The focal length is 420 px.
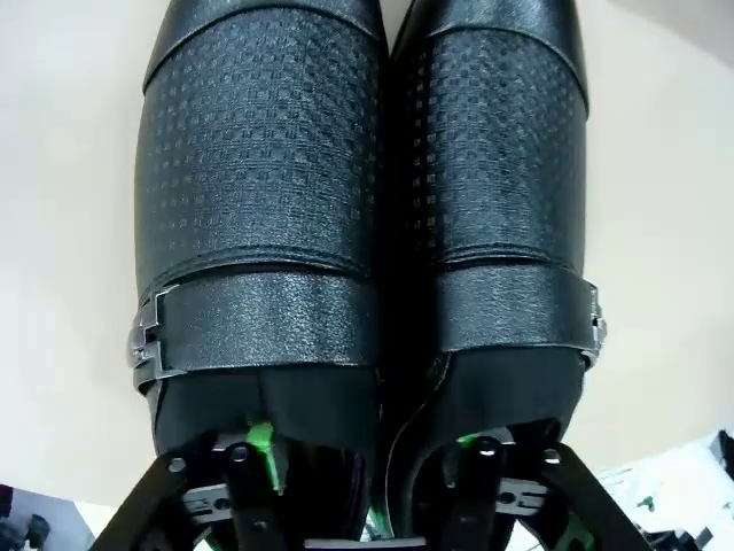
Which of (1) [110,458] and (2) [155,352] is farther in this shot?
(1) [110,458]

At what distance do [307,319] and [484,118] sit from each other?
0.075m

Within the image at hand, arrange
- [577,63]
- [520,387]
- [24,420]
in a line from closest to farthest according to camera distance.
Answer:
1. [520,387]
2. [577,63]
3. [24,420]

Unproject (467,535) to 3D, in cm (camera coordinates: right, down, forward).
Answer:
(2.3, 5.8, 8.1)

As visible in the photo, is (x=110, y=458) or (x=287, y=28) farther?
(x=110, y=458)

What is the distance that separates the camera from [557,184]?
11.5cm

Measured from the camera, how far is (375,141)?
0.110 metres

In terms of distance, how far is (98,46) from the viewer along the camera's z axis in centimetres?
12.6

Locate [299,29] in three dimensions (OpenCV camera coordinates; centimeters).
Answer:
(-1.8, -7.0, 9.9)

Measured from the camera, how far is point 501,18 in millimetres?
110

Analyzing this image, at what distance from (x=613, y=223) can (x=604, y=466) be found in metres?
0.211

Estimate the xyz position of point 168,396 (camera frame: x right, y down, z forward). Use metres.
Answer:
(-0.051, 0.030, 0.096)

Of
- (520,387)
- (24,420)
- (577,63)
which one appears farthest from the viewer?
(24,420)

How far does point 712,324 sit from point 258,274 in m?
0.336

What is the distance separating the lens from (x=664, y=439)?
0.942ft

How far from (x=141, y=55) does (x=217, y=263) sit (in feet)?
0.354

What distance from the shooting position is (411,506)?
0.106 meters

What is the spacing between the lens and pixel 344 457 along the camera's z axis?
99 millimetres

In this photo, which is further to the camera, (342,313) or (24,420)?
(24,420)

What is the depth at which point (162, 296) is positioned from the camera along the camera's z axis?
0.324 feet

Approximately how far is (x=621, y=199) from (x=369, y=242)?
0.163 metres

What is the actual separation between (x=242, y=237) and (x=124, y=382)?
0.471 ft

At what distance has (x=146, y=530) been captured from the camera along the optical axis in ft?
0.243
